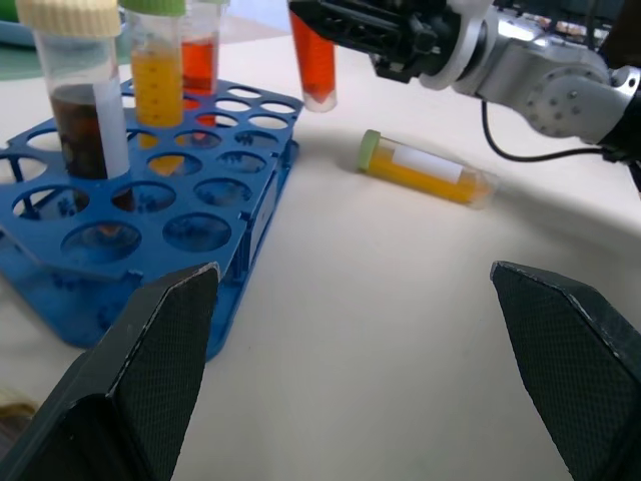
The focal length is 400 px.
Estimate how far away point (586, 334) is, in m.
0.067
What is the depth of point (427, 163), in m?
0.324
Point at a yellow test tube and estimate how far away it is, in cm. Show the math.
Position in the image: (386, 159)
Edges: (361, 148), (490, 197)
Size in the image = sqrt((490 - 361)^2 + (197 - 148)^2) = 138 px
Actual size ≈ 11.5 cm
Distance = focal length * actual size / size in the image = 400 * 11.5 / 138 = 33.3 cm
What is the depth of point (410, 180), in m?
0.331
